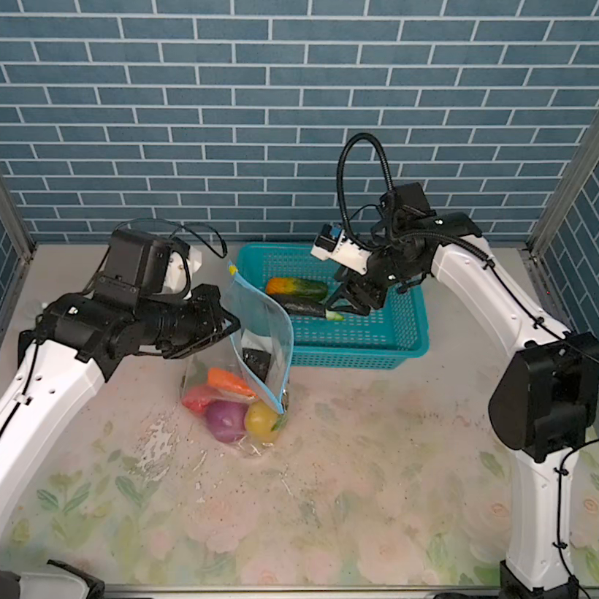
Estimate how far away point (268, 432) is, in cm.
87.5
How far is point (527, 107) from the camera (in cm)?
99.8
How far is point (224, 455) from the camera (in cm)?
91.7
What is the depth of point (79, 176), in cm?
111.9
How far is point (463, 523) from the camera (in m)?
0.85
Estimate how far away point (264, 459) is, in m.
0.91
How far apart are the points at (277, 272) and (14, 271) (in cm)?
61.7
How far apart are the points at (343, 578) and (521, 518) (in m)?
0.29
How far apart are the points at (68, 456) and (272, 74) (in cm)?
75.2
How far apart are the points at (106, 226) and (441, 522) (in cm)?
90.9
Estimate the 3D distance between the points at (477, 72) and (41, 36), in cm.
75.5
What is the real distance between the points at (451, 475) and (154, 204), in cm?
80.1
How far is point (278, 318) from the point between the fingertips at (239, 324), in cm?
7.0
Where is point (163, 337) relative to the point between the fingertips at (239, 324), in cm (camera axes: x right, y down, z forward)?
-8.2, 0.7, -12.4
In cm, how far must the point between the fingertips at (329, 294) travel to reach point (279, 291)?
19.8
